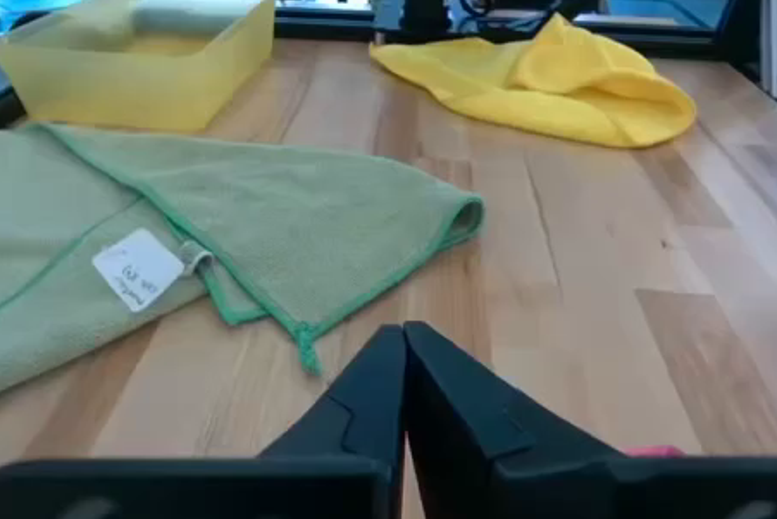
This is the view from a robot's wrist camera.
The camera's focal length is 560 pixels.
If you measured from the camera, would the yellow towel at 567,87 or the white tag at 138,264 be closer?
The white tag, I think.
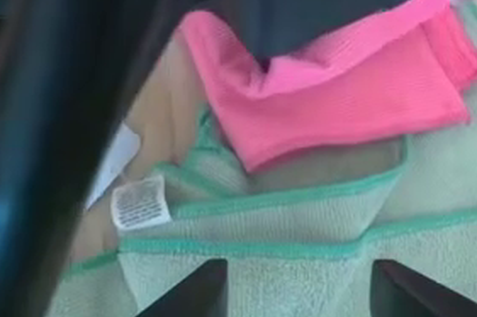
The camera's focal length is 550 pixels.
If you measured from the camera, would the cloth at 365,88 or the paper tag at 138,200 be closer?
The paper tag, I think.
